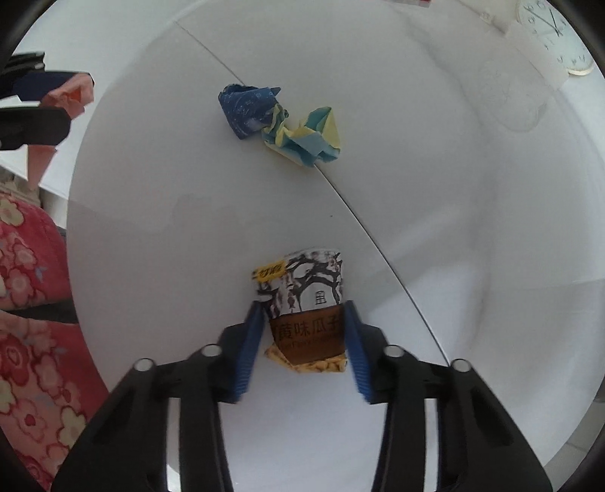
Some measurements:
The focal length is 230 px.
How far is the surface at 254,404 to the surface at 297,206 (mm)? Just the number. 111
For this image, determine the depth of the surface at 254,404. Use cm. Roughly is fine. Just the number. 11
